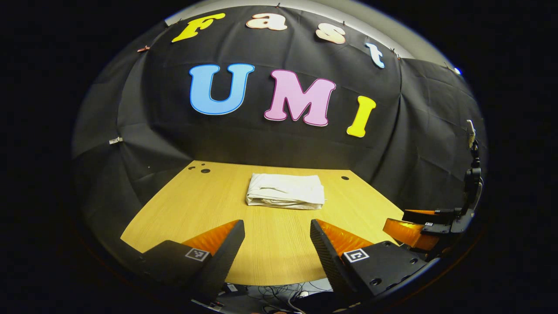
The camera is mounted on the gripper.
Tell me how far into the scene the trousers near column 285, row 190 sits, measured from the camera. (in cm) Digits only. 54.5
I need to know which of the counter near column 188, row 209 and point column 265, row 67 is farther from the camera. point column 265, row 67
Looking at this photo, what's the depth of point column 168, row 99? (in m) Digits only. 0.513
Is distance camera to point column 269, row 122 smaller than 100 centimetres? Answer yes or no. Yes
